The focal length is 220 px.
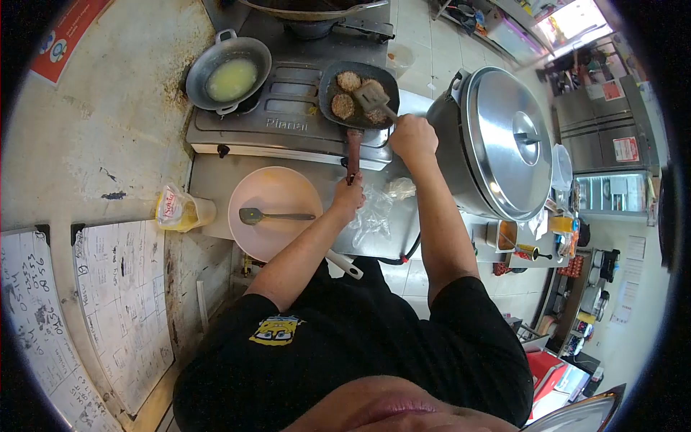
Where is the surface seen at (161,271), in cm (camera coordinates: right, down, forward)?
(-57.8, 17.6, 54.3)

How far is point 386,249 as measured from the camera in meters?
0.805

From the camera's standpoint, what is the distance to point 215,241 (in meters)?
1.049

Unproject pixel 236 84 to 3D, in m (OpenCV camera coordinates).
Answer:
(-0.321, -0.423, 0.558)

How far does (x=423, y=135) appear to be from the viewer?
1.250 ft

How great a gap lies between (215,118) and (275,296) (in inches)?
23.18

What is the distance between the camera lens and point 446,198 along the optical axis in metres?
0.365

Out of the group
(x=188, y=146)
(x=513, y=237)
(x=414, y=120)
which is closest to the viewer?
(x=414, y=120)

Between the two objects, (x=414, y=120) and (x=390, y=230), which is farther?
(x=390, y=230)

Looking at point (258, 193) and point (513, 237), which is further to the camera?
point (513, 237)

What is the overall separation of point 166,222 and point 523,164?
999mm

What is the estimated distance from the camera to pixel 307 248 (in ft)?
1.527

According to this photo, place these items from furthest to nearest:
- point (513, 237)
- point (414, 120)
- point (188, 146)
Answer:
point (513, 237)
point (188, 146)
point (414, 120)

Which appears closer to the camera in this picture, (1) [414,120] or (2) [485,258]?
(1) [414,120]

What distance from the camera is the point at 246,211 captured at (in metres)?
0.714

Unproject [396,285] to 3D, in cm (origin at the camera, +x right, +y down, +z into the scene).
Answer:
(46.1, 52.5, 162.8)

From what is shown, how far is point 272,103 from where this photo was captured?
0.623m

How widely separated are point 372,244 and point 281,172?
41.4cm

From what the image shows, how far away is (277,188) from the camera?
737mm

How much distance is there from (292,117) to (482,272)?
1.998 m

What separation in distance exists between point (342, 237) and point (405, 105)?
62.0 cm

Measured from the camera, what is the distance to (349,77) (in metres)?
0.609

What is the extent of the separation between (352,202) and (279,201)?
0.305 meters
